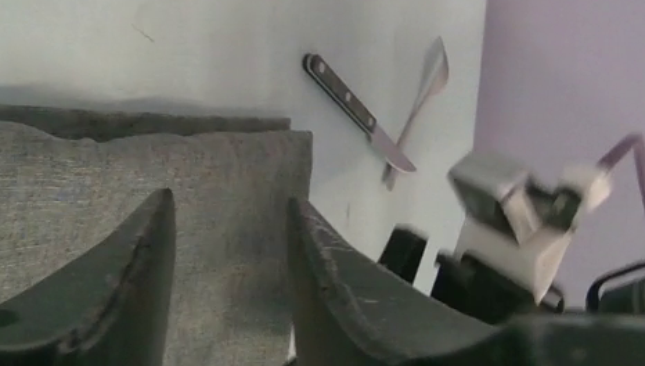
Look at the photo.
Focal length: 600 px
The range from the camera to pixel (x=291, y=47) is 14.3 inches.
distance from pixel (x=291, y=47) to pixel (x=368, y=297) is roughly 11.6 inches
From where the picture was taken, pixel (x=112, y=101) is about 9.8 inches away.
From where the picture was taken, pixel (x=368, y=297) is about 3.4 inches away.
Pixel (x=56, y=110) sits 8.8 inches from the camera.
